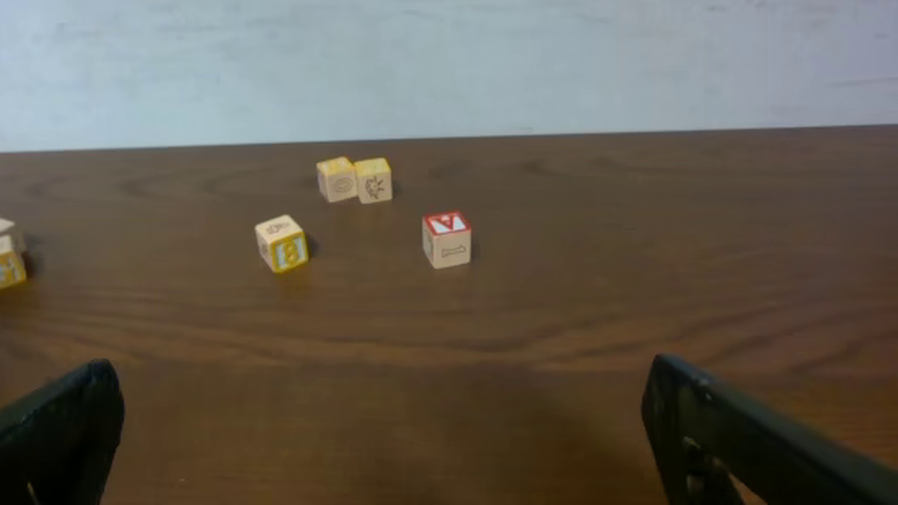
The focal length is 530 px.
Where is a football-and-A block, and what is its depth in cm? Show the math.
Position in the image: (370, 170)
Endpoints: (371, 160), (376, 201)
Apparent size = sqrt((376 - 371)**2 + (201 - 160)**2) = 41 px
Physical size ~ 3.7 cm
Depth = focal length * physical size / apparent size = 530 * 3.7 / 41 = 47.8 cm
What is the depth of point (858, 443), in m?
0.25
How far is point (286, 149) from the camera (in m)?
0.61
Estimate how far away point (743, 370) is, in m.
0.30
